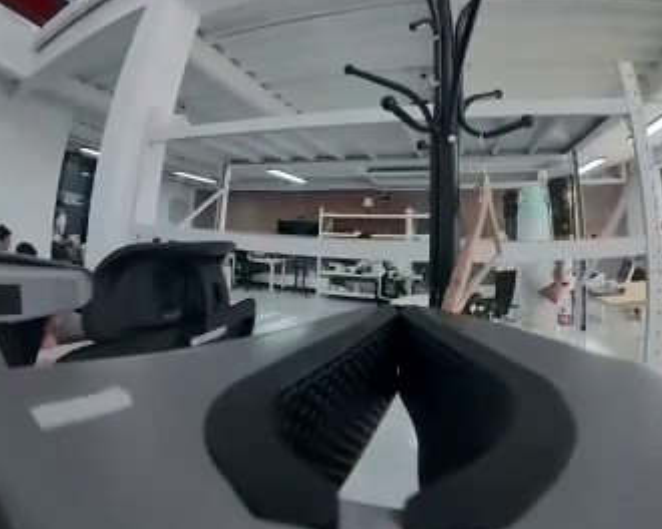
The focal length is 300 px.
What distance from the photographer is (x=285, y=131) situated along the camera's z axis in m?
1.039

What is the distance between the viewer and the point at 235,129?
42.95 inches

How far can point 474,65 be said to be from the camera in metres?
1.840

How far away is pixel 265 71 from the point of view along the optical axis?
238.2 centimetres

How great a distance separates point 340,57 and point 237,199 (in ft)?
14.382

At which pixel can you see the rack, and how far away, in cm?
[444, 119], 40.5 cm

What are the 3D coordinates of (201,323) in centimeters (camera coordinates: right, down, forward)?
(-21.6, 10.5, 53.4)

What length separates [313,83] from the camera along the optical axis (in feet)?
8.285

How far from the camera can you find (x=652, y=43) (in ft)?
3.264

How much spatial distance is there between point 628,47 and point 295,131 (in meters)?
2.529

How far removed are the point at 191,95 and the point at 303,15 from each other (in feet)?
6.536

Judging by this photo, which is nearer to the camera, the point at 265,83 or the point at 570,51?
the point at 570,51

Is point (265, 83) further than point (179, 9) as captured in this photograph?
Yes

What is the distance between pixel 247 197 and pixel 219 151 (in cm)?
454.6

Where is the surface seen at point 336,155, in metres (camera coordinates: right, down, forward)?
(0.011, -0.530, 1.442)

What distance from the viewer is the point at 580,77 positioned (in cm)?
167.8

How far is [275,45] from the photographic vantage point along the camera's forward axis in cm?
196.5

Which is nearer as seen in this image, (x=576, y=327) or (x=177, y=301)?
(x=177, y=301)
